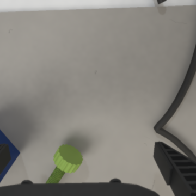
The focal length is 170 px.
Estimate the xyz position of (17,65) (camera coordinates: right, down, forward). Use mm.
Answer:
(-64, -26, 138)

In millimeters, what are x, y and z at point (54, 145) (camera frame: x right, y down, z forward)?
(-41, 44, 160)

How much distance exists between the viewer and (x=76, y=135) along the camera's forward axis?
0.516 feet

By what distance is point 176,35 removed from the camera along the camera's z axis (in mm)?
133

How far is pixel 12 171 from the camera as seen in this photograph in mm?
168

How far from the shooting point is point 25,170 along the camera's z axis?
0.17 meters

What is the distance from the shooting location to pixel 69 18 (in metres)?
0.13

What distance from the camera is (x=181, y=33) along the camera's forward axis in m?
0.13

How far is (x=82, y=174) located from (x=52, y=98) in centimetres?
8.2

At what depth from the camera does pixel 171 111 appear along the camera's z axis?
0.15m

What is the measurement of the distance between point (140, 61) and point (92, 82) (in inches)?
1.67

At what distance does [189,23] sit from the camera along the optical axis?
0.428 feet

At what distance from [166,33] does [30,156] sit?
0.16m
